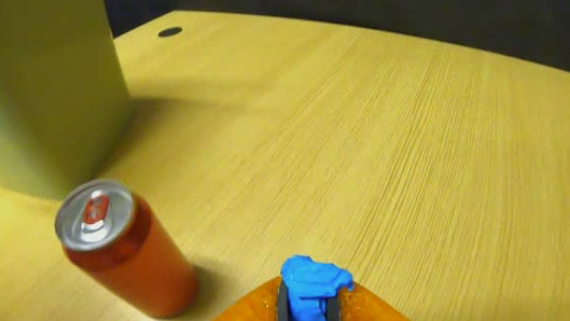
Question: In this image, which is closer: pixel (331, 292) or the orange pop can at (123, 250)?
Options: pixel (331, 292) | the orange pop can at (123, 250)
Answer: pixel (331, 292)

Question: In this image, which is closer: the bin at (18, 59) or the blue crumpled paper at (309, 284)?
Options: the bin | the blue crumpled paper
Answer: the blue crumpled paper

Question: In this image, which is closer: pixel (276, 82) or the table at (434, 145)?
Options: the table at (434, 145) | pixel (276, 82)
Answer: the table at (434, 145)

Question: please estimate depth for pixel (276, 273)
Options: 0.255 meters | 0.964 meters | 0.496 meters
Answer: 0.255 meters

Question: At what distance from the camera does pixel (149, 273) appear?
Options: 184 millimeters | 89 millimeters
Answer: 184 millimeters

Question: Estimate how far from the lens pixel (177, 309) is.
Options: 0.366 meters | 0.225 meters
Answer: 0.225 meters

